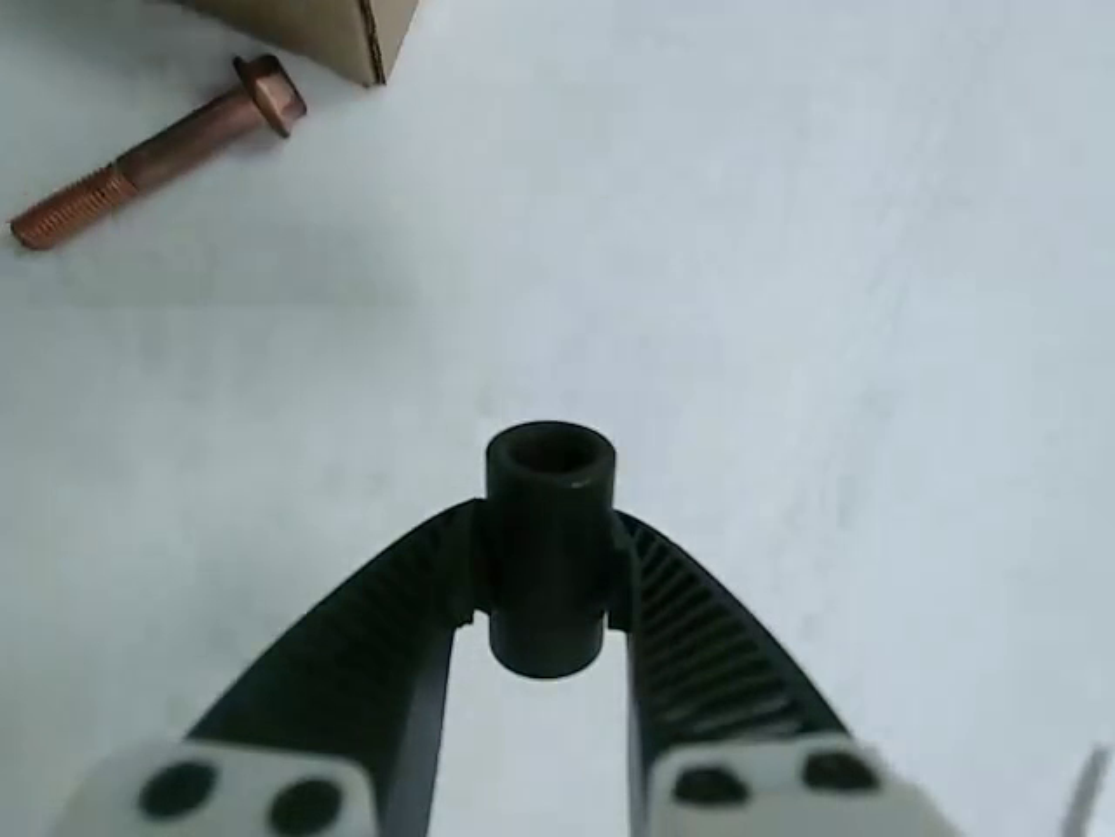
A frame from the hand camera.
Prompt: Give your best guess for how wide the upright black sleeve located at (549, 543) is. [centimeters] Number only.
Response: 2

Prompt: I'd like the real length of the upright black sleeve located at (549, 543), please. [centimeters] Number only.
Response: 4

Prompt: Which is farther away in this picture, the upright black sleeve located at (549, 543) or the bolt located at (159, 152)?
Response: bolt

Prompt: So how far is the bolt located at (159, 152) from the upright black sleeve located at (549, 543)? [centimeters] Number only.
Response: 15

